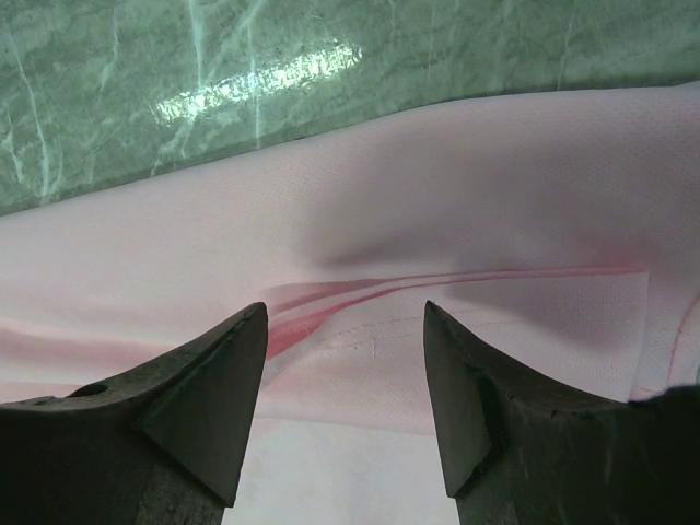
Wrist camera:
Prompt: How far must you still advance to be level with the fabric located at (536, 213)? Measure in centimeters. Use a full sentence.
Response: Along the gripper's pointing direction, the fabric located at (536, 213) lies ahead of the fingertips by 2.3 cm.

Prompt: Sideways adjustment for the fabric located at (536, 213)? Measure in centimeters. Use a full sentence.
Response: Measured left/right from the fingertips, the fabric located at (536, 213) sits 6.4 cm to the right.

